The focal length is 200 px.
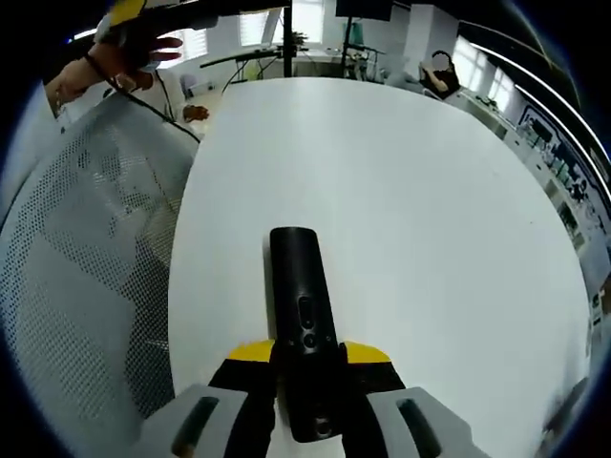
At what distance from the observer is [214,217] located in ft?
0.599

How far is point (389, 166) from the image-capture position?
238 millimetres

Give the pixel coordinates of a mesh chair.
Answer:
[86, 277]

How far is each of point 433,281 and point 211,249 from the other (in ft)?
0.665

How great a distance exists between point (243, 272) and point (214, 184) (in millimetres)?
118

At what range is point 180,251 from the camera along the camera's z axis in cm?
16.1

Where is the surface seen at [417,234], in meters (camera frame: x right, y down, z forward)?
(0.112, -0.008, 0.182)

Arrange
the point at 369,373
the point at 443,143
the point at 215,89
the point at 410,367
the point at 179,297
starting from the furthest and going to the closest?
1. the point at 215,89
2. the point at 443,143
3. the point at 179,297
4. the point at 410,367
5. the point at 369,373

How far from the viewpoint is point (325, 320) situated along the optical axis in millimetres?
111

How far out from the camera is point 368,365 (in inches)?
3.05

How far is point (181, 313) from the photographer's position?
0.434ft

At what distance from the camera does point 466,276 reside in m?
0.158

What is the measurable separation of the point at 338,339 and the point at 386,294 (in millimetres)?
53

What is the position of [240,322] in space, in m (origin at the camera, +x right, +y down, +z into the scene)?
(-0.049, 0.059, 0.133)

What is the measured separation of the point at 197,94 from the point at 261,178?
401.2 centimetres

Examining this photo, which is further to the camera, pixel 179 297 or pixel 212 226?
pixel 212 226

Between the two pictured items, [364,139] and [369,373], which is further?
[364,139]

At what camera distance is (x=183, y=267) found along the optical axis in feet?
0.502
